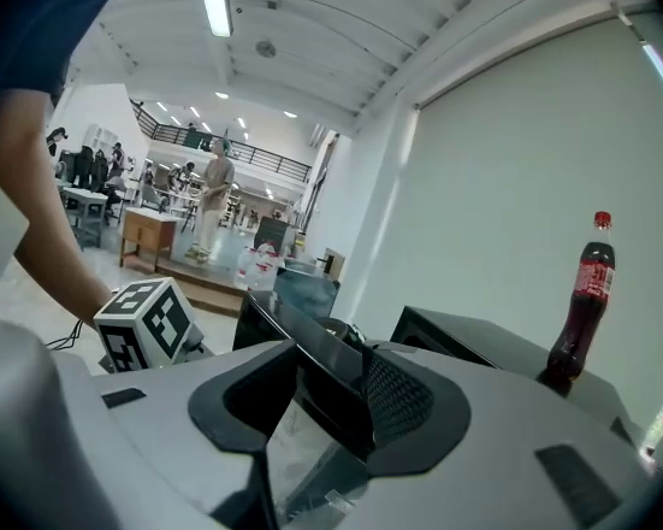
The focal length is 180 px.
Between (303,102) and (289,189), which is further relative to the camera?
(289,189)

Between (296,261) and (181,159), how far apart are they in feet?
12.794

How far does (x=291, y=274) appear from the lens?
1294 mm

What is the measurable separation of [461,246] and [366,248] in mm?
741

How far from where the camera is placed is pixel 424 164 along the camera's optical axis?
1100 mm

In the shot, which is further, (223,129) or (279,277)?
(223,129)

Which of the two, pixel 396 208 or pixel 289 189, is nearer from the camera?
pixel 396 208

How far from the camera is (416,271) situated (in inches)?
39.34

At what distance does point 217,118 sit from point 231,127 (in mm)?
389

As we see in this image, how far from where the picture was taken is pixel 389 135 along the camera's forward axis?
1.263 meters

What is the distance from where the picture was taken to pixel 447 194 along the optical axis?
883 mm

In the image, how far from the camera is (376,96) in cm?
153.4

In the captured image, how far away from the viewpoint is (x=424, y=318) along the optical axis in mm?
258

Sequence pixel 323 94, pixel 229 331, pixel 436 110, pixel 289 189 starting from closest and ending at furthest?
pixel 436 110, pixel 229 331, pixel 323 94, pixel 289 189

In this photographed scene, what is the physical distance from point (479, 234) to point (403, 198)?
2.316 ft

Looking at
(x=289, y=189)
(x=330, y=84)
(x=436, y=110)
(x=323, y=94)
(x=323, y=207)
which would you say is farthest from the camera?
(x=289, y=189)

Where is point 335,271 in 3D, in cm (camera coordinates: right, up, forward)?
(3.1, -5.8, 155.0)

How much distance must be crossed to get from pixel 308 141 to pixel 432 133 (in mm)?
3429

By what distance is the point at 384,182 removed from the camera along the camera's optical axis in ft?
4.353

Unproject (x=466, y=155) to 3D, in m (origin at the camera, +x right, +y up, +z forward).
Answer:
(0.748, 0.590, 0.768)

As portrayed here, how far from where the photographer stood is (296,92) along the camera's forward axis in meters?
1.839

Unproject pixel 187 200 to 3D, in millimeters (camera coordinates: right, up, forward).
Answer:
(-2631, 1139, 2666)

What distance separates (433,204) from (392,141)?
0.726 metres
